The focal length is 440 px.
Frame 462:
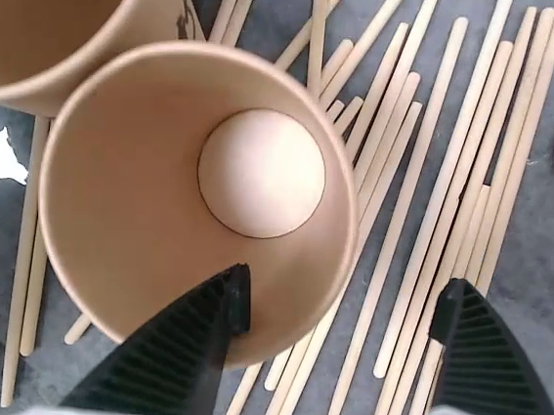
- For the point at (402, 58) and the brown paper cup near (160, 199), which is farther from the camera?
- the point at (402, 58)
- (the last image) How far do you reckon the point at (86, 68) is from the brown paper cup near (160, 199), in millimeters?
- 63 millimeters
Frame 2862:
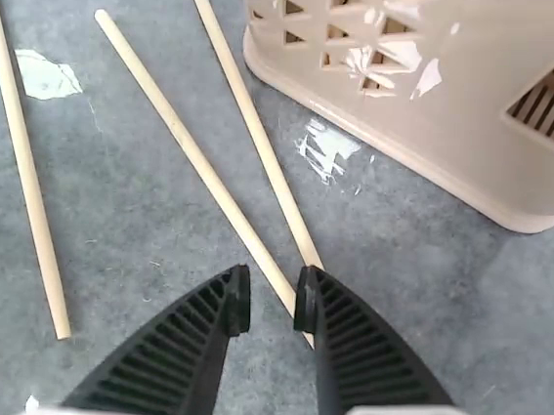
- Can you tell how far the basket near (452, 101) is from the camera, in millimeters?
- 123 millimeters
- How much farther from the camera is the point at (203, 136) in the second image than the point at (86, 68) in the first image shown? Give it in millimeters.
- 77 millimeters
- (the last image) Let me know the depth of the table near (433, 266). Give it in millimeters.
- 164 millimeters
